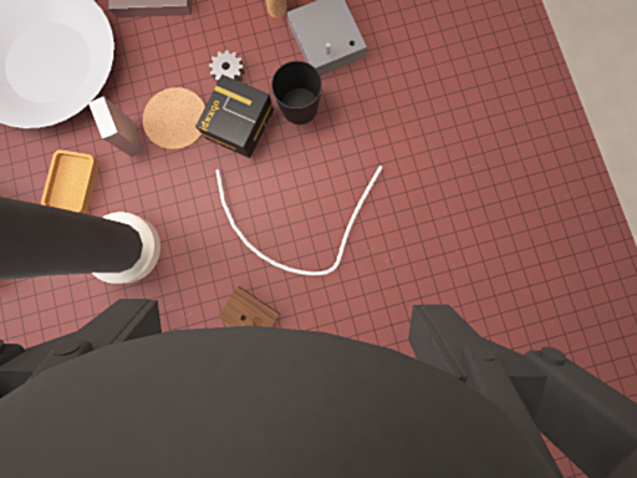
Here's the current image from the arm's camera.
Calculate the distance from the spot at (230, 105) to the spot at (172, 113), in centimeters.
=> 9.7 cm
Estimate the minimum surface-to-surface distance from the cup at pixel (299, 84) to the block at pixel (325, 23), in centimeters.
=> 1.9 cm
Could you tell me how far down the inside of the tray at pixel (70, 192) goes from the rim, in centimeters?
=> 0.8 cm
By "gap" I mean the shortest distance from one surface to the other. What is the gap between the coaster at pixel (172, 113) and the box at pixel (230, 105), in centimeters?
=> 0.7 cm
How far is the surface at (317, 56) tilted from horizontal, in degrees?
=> 0°
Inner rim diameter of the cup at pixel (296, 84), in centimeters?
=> 5.9 cm
